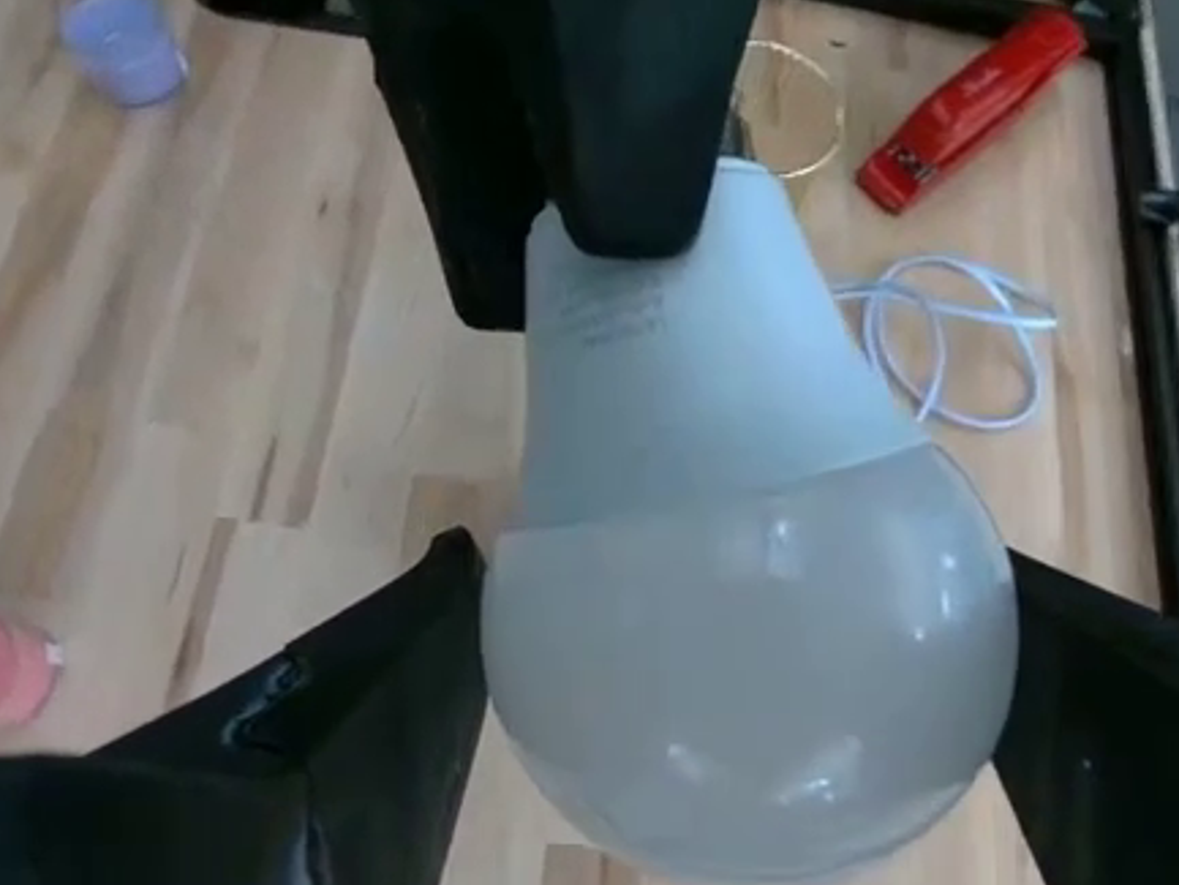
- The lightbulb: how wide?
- 2.0 in
